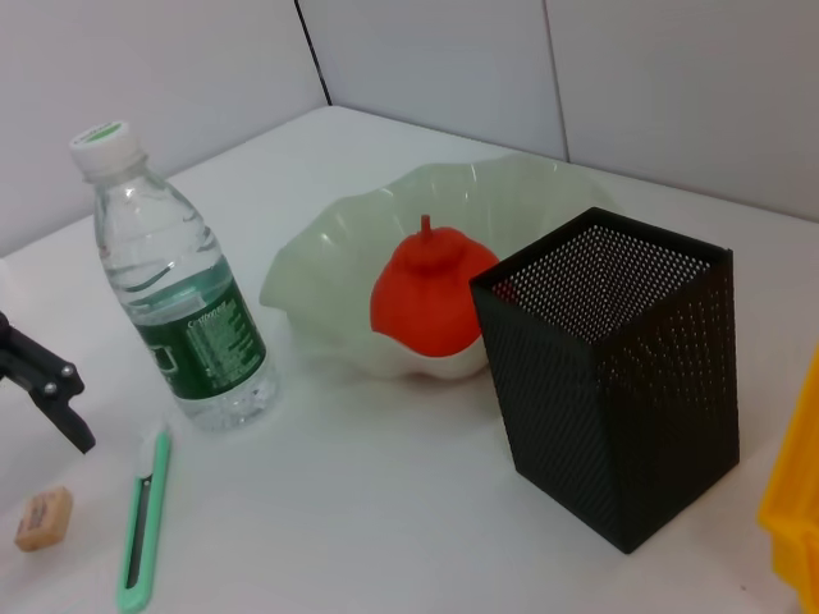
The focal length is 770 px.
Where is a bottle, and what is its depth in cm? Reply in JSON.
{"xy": [169, 275], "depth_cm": 39.9}
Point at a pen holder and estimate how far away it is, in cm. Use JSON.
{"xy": [607, 319], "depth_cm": 36.4}
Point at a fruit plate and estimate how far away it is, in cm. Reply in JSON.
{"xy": [513, 198], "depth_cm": 52.6}
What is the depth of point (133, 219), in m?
0.390
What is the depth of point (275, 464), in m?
0.419
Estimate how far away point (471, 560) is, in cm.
33.5
